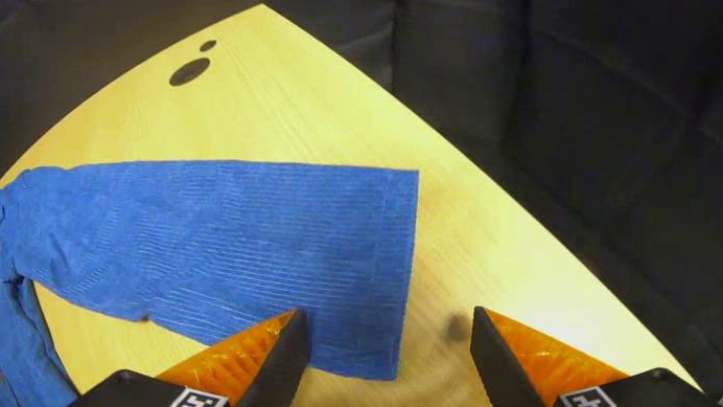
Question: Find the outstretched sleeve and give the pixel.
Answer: (215,246)

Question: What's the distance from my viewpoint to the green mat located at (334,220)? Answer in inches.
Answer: no green mat in view

